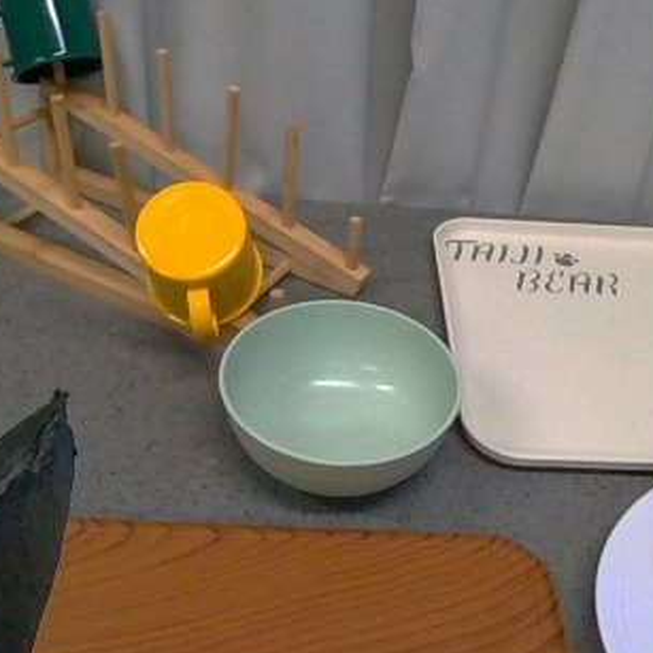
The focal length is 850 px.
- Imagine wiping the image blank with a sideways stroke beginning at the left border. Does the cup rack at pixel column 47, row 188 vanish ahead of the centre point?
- yes
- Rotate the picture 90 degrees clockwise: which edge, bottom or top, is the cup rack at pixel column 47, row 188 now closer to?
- top
